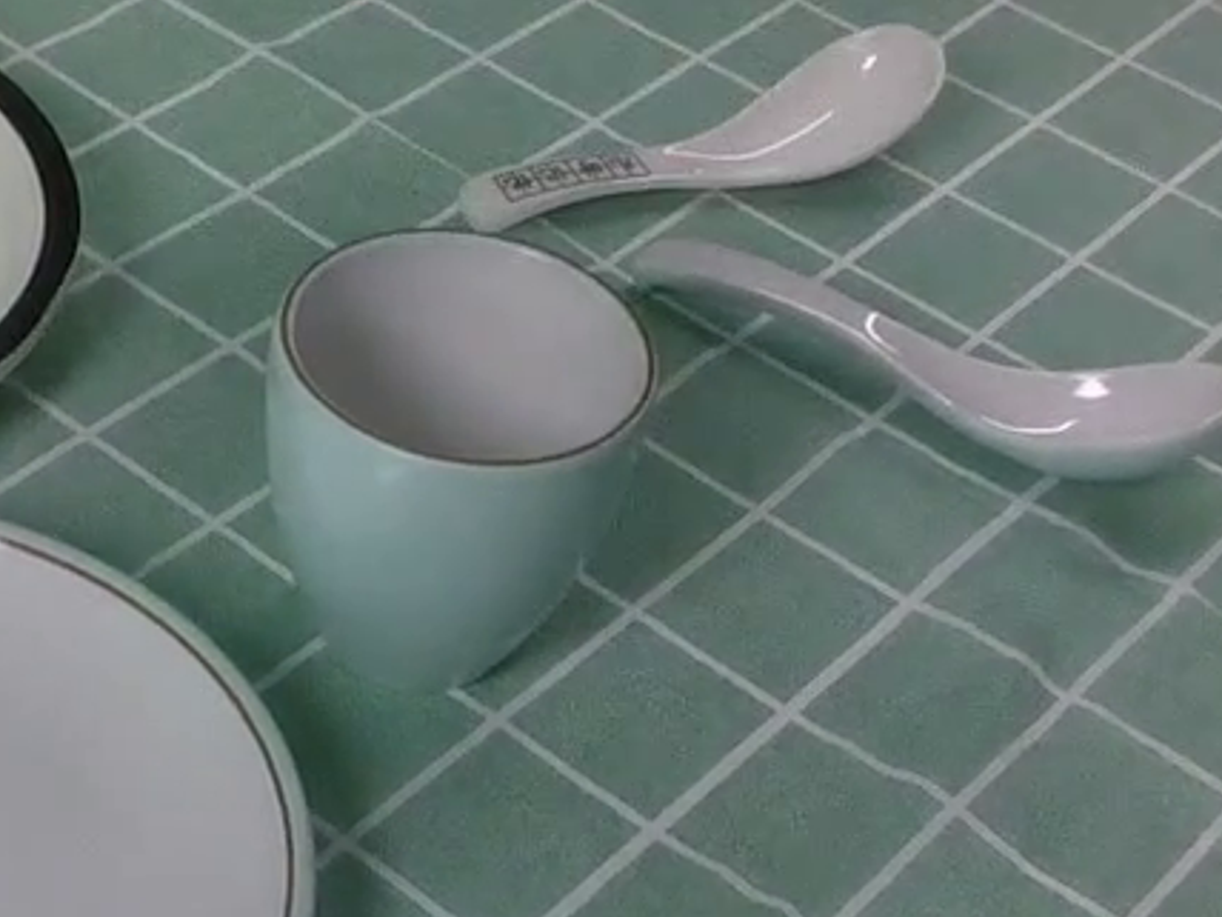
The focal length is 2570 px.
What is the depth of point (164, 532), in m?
0.556
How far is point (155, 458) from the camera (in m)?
0.572
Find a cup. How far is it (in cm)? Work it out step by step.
Pixel: (458, 381)
Edges: (373, 678), (496, 241)
Apparent size = √((496 - 373)² + (678 - 241)²) = 454 px
Real size ≈ 9.1 cm
Depth = focal length · real size / apparent size = 2570 · 9.1 / 454 = 51.5 cm
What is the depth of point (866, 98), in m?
0.665
